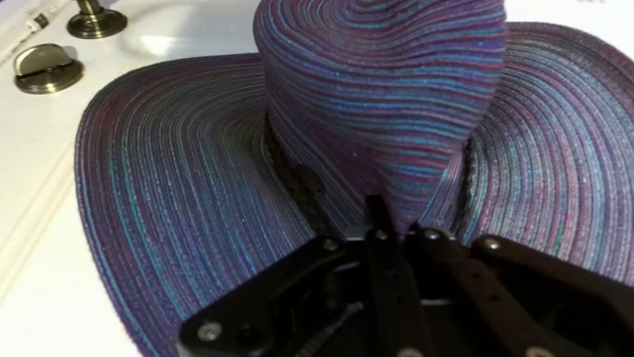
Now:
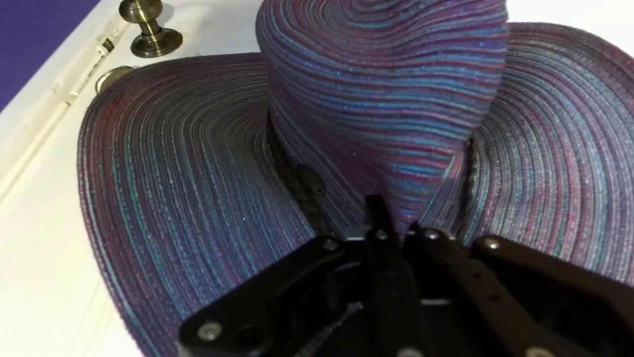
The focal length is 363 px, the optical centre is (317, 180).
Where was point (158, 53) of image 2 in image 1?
[98, 35]
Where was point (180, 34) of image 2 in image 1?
[125, 17]
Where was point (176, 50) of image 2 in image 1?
[119, 33]
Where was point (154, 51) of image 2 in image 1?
[93, 32]
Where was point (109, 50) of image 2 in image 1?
[41, 27]
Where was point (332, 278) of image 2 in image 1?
on the gripper
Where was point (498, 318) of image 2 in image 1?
on the gripper
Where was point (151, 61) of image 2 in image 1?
[87, 43]
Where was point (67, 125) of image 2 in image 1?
out of view
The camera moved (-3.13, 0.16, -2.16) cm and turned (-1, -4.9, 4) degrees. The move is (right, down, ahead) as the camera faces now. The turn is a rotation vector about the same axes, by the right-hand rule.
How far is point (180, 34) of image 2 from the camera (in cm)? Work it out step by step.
Match in image 1: (125, 17)
Lens distortion: small
Corrected for the turn = (125, 17) rotated by (1, 4.9, -4) degrees = (151, 29)
Parallax in x = 151 - 180 = -29 px
Pixels from centre = 151 - 317 = -166 px
Depth = (focal length * move right - pixels from centre * move ahead) / parallax = (363 * (-3.13) - (-166) * (-2.16)) / (-29) = (-1136.19 - 358.56) / (-29) = -1494.75 / (-29) = 51.5 cm
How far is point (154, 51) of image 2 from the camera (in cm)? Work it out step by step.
Match in image 1: (93, 32)
Lens distortion: small
Corrected for the turn = (93, 32) rotated by (1, 4.9, -4) degrees = (123, 46)
Parallax in x = 123 - 154 = -31 px
Pixels from centre = 123 - 317 = -194 px
Depth = (focal length * move right - pixels from centre * move ahead) / parallax = (363 * (-3.13) - (-194) * (-2.16)) / (-31) = (-1136.19 - 419.04) / (-31) = -1555.23 / (-31) = 50.2 cm
